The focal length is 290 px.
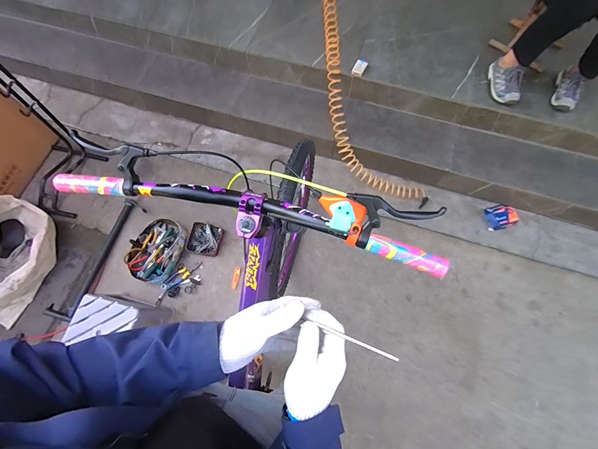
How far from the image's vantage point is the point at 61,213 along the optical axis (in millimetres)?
1546

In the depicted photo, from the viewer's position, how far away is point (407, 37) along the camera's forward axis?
1519 mm

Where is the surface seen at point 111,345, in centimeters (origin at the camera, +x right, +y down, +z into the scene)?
(-23.3, 15.1, 36.4)

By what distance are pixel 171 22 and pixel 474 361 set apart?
7.301 feet

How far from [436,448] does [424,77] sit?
164.3 cm

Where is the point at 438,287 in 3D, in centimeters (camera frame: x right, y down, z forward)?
(65.2, 29.4, 136.5)

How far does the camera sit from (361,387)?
122.2cm

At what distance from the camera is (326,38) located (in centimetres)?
145.9

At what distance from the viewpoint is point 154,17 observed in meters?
1.57

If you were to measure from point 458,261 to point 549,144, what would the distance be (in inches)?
28.45

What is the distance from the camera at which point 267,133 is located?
1.57m

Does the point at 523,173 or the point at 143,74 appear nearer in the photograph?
the point at 523,173

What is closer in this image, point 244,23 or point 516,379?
point 516,379

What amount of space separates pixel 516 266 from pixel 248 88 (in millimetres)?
1634

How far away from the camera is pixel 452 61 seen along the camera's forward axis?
1461 millimetres

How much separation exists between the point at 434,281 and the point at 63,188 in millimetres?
1392

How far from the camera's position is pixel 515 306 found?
134.8 cm

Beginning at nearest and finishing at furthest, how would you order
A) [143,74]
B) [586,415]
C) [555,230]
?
[586,415]
[555,230]
[143,74]

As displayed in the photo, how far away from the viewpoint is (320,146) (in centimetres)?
156.4

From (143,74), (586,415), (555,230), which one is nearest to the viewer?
(586,415)

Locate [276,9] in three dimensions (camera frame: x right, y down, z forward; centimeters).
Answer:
(-12.2, -118.1, 161.3)

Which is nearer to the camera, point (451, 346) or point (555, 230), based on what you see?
point (451, 346)

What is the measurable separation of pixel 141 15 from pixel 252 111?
2.679 ft
